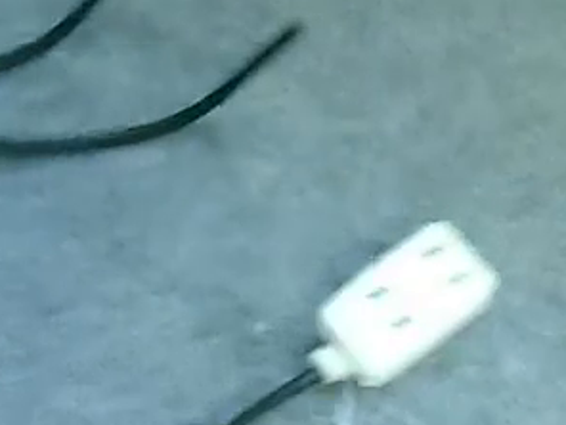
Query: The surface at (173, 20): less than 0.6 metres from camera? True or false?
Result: True.
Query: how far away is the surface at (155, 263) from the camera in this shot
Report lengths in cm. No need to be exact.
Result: 28 centimetres.
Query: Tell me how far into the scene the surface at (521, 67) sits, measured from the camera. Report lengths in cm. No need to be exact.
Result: 30 centimetres.
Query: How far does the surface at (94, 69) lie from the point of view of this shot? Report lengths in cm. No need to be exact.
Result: 30 centimetres.
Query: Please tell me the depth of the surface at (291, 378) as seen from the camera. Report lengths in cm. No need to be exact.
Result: 27 centimetres.
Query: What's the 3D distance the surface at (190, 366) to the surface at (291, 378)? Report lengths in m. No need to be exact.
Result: 0.03 metres.
